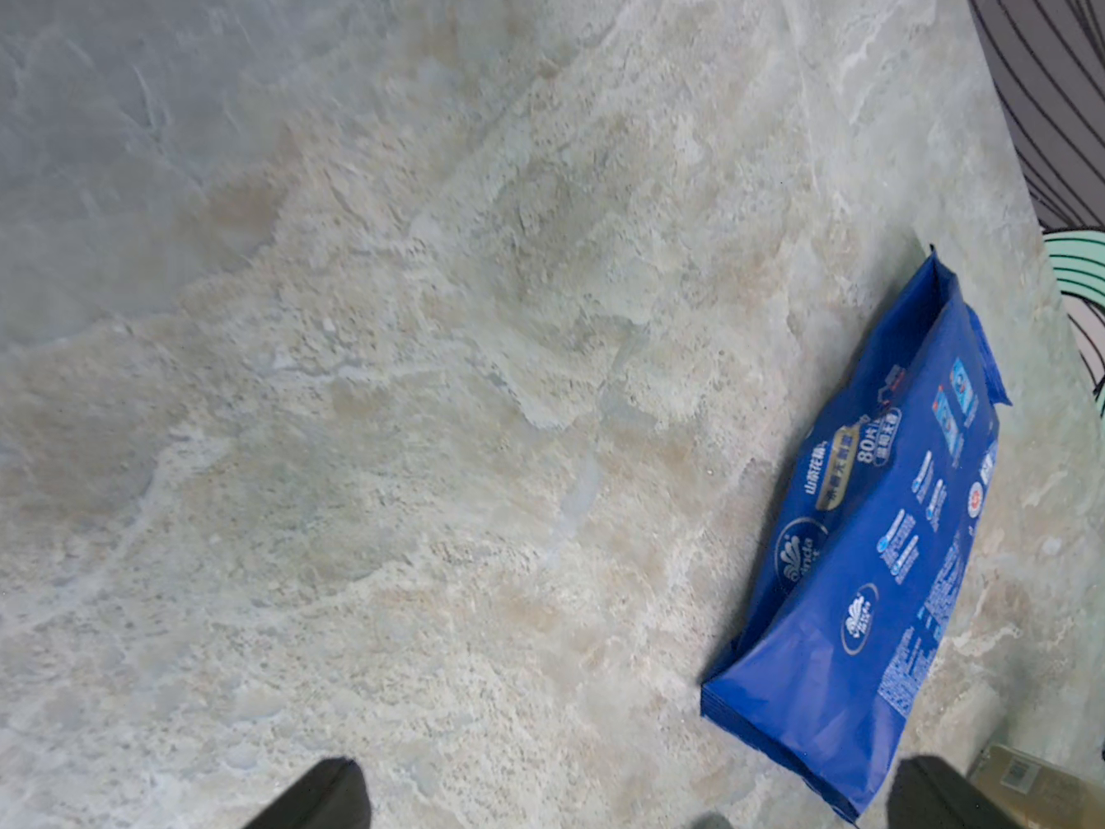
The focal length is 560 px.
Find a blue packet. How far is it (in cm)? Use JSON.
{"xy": [812, 686], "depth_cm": 22.1}
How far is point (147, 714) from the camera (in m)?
0.125
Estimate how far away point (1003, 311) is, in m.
0.346
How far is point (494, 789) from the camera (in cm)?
17.1
